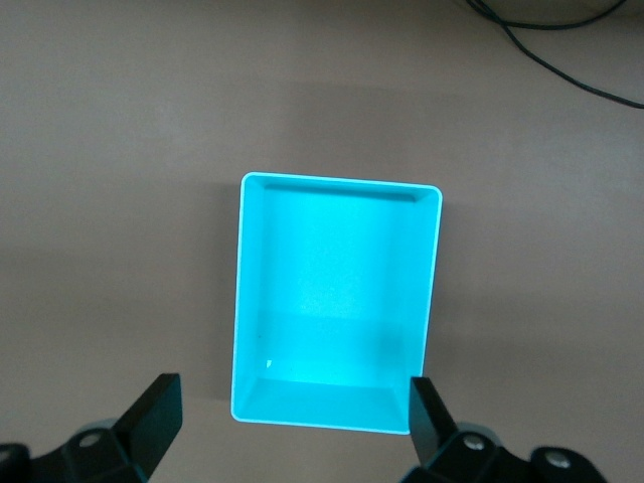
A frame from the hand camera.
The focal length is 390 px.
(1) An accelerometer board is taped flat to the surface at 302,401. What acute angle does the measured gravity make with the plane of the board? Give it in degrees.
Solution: 3
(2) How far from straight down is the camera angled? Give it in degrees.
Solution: 7
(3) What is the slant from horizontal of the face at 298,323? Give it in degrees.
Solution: 1
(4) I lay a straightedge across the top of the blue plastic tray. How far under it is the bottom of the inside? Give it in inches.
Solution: 3.9
